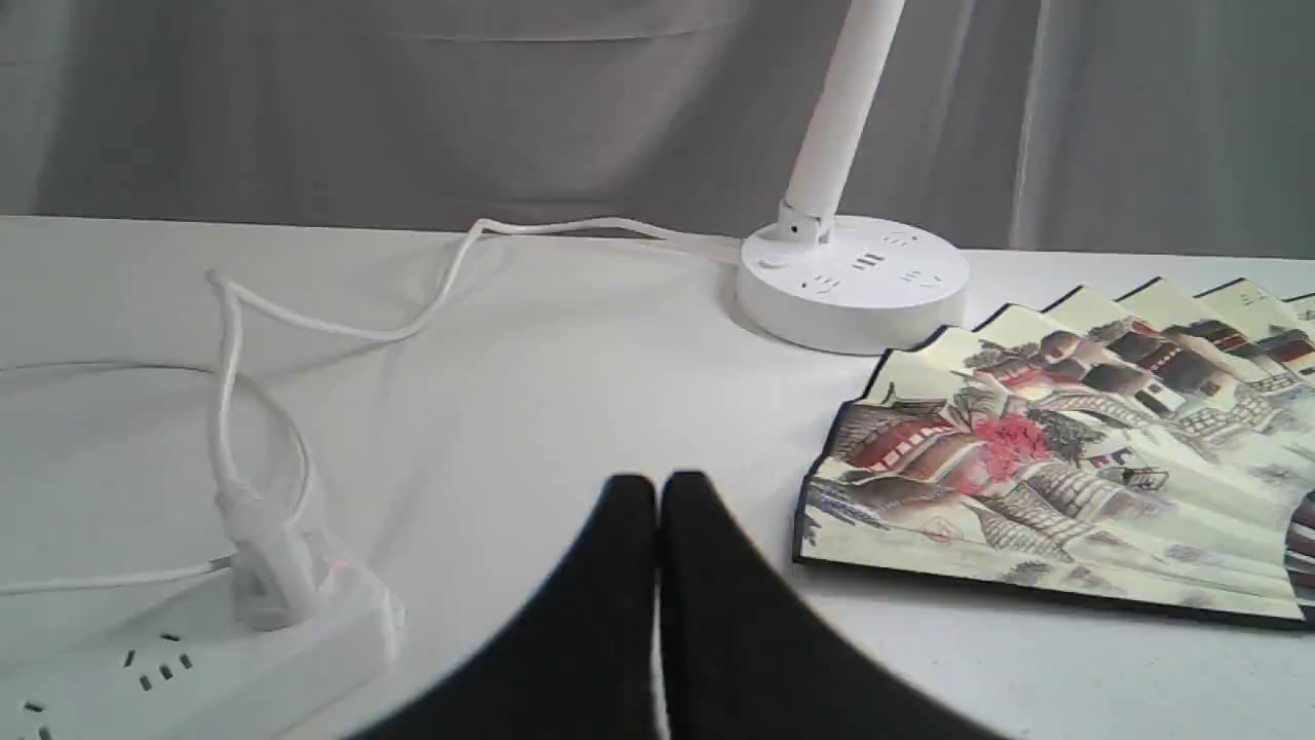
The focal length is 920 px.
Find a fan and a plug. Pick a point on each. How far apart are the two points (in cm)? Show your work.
Fan: pixel (1071, 450), depth ≈ 45.4 cm
Plug: pixel (280, 558), depth ≈ 32.4 cm
Offset in the image plane ≈ 33.4 cm
Depth offset = 45.4 − 32.4 = 13.0 cm
Total distance = √(offset in the image plane² + depth offset²) = √(33.4² + 13.0²) = 35.8 cm
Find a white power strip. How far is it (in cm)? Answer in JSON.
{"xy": [189, 676], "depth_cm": 30.7}
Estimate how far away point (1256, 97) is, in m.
1.27
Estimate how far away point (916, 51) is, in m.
1.26
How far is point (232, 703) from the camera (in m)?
0.31
